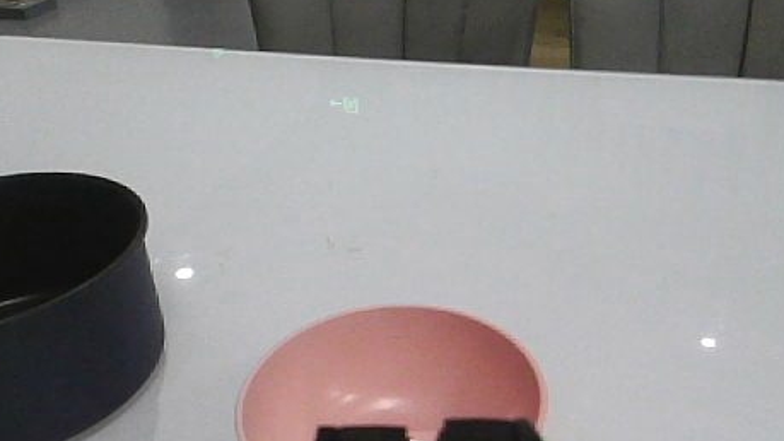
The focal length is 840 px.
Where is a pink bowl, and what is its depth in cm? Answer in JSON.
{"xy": [412, 366], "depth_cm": 42.3}
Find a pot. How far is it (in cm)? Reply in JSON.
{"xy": [12, 320], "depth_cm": 38.1}
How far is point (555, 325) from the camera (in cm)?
50.1
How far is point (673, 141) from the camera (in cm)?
72.3
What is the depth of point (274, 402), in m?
0.39
